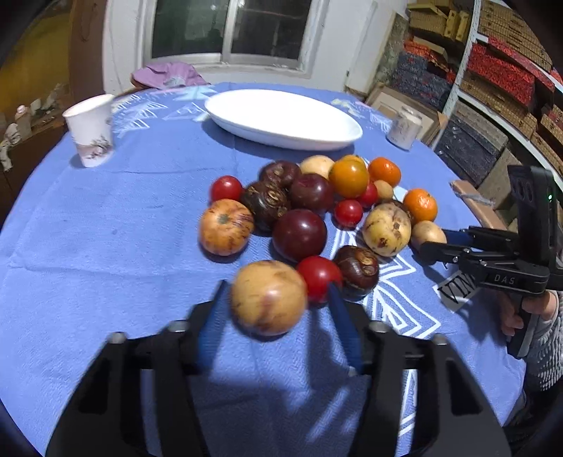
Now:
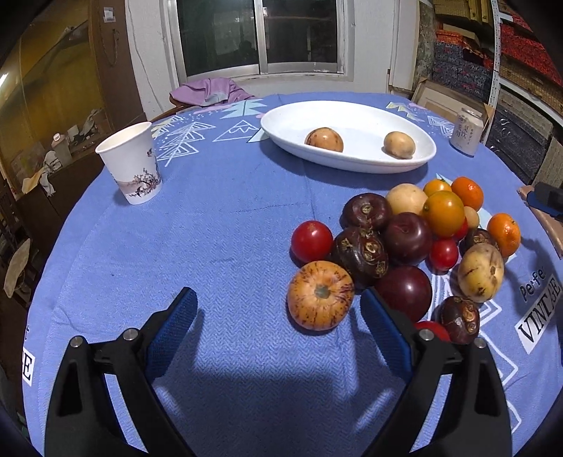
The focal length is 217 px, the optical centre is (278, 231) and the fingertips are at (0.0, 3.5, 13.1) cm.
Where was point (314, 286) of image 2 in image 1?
[217, 215]
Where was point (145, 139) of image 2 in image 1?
[106, 110]
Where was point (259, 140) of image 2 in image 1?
[202, 120]
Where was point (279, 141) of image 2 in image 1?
[216, 118]
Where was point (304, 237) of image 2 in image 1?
[219, 187]
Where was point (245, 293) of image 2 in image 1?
[169, 230]
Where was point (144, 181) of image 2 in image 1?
[99, 145]
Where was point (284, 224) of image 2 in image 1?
[208, 181]
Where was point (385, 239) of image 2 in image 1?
[290, 194]
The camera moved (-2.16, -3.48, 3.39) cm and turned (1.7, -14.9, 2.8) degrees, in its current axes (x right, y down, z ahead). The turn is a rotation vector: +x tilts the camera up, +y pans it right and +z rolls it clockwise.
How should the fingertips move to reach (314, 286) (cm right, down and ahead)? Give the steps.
Match in image 1: (217, 215)
Lens distortion: small
With the camera's turn undone = (217, 215) rotated by (-1.7, 14.9, -2.8) degrees = (274, 224)
Parallax in y = 224 − 286 = -62 px
Pixels from centre = 224 − 231 = -7 px
Depth = (focal length × move down − pixels from centre × move ahead) ÷ parallax = (217 × (-3.48) − (-7) × 3.39) ÷ (-62) = (-755.16 − (-23.73)) ÷ (-62) = -731.43 ÷ (-62) = 11.8 cm
Right of the camera = (x − centre x) × depth ÷ focal length = (314 − 278) × 11.8 ÷ 217 = 2.0 cm
Down from the camera = (y − centre y) × depth ÷ focal length = (286 − 231) × 11.8 ÷ 217 = 3.0 cm
From the fingertips = (right, down, depth) − fingertips = (2.0, 3.0, 11.8) − (0.0, 3.5, 13.1) = (2.0, -0.5, -1.3) cm
Would closing now pinch that exact spot? maybe
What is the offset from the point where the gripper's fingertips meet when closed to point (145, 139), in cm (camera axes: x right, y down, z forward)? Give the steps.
Match in image 1: (106, 110)
Lens distortion: too large to triangulate
Depth ≈ 18.5 cm
Right of the camera ≈ -14.2 cm
Down from the camera ≈ -9.9 cm
From the fingertips = (right, down, depth) − fingertips = (-14.2, -9.9, 18.5) − (0.0, 3.5, 13.1) = (-14.2, -13.4, 5.4) cm
Would closing now pinch that exact spot? no
